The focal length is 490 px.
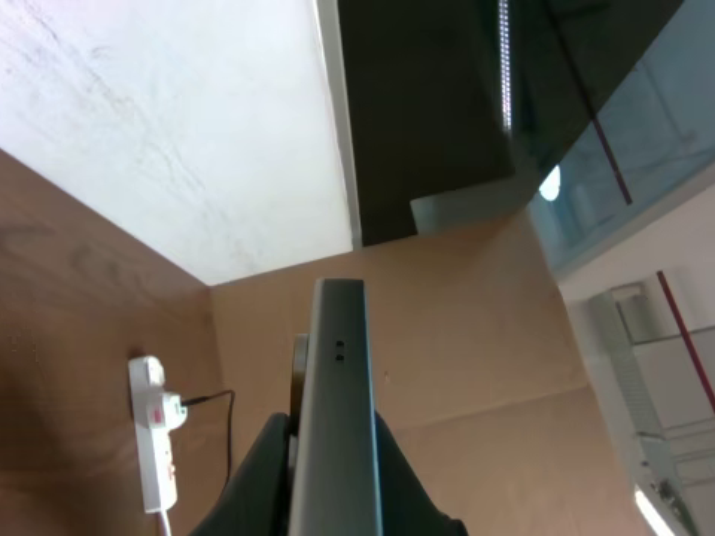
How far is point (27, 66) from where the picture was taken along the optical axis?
1.326ft

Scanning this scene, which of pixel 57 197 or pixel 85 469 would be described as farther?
pixel 57 197

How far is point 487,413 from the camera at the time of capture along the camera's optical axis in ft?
3.332

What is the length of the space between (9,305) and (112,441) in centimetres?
22.4

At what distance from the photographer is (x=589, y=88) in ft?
2.536

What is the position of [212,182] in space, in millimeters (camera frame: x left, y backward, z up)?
(209, -682, 123)

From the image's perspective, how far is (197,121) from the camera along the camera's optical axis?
1.777ft

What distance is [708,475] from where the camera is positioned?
2.713 m

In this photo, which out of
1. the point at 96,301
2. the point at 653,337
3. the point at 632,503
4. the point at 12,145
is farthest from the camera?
the point at 653,337

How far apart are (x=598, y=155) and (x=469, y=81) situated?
2.666 m

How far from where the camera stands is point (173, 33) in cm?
41.7

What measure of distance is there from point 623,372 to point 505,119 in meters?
2.904

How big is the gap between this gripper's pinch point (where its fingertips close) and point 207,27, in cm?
43.1

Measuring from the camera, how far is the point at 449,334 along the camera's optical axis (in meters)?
1.062

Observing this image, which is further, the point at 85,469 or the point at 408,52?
the point at 408,52

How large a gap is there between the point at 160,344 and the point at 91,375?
0.731ft

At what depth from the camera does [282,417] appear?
8.7 centimetres

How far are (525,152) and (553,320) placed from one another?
14.42 inches

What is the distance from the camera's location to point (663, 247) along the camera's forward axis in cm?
238.5

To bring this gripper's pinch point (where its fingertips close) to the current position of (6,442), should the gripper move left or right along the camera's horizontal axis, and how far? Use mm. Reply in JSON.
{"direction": "left", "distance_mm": 307}

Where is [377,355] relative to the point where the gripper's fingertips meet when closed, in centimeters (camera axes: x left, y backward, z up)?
(-4.9, -97.0, -15.7)

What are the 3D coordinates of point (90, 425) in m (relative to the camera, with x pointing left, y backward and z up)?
(0.313, -0.544, -0.184)

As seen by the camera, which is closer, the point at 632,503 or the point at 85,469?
the point at 85,469

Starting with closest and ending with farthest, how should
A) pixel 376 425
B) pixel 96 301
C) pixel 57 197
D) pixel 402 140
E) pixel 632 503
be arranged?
pixel 376 425, pixel 57 197, pixel 96 301, pixel 402 140, pixel 632 503

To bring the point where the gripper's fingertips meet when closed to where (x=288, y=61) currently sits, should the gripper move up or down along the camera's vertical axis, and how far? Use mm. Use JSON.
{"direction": "up", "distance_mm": 246}

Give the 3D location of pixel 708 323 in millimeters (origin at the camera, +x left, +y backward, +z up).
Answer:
(-1915, -2745, -307)

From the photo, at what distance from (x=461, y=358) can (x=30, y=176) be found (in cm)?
84.3
